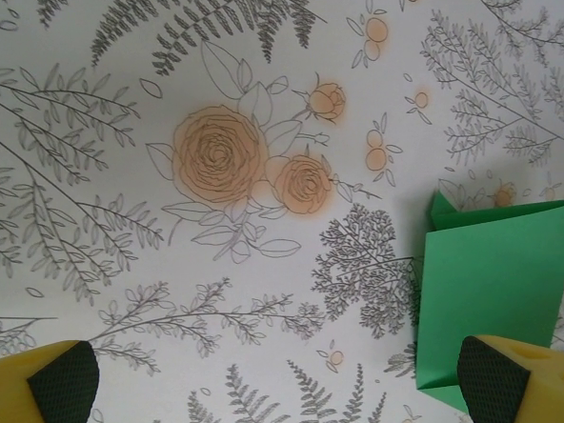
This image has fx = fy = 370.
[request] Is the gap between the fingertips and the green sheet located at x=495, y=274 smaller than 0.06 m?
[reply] No
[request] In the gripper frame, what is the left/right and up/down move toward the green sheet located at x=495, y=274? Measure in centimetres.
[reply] Move 11.9 cm right and 4.1 cm down.
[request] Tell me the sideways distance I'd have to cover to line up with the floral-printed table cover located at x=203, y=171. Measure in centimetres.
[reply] Roughly 2.9 cm left.
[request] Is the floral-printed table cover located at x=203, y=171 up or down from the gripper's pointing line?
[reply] The gripper should go up.
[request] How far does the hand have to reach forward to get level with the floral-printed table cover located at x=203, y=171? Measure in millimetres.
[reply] 74 mm from the fingertips.
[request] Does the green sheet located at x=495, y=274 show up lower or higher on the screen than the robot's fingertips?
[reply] In the image, the green sheet located at x=495, y=274 appears higher than the robot's fingertips.
